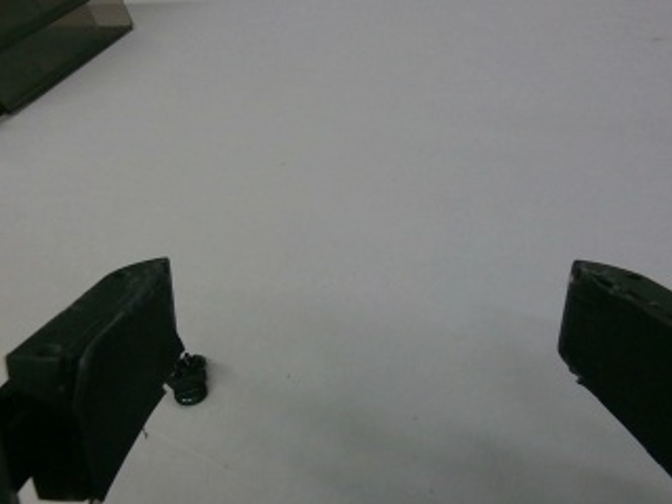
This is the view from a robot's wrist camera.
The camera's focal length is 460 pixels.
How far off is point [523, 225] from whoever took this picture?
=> 16.7 centimetres
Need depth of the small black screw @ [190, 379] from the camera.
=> 14.0 centimetres
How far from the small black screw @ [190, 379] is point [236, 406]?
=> 1.7 centimetres
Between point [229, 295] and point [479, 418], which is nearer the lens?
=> point [479, 418]
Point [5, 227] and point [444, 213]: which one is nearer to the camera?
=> point [444, 213]
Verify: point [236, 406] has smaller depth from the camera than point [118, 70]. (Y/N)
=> Y
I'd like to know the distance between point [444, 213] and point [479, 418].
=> 8.0 centimetres
